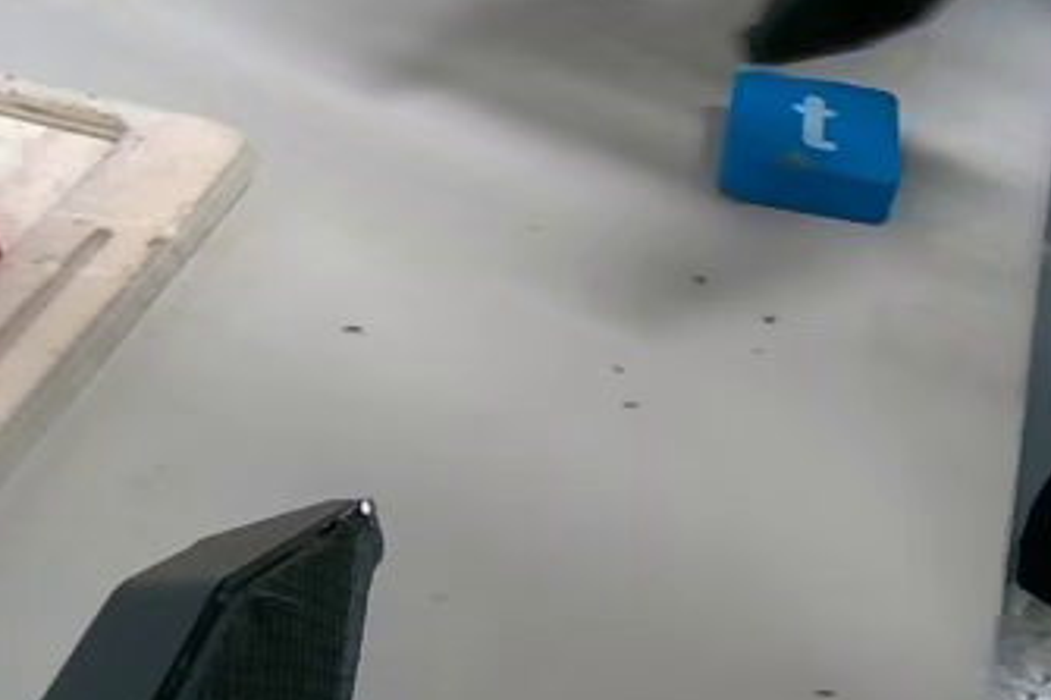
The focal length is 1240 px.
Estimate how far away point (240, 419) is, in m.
0.164
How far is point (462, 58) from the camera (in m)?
0.234
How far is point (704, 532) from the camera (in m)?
0.163
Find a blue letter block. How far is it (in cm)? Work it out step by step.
Location: (814, 149)
Edge pixels: (725, 132), (898, 161)
Span in pixels = √((898 - 725)² + (161 - 132)²) = 175 px
Physical span ≈ 3.0 cm
Distance from the camera = focal length × physical span / span in pixels = 1240 × 3.0 / 175 = 21.3 cm
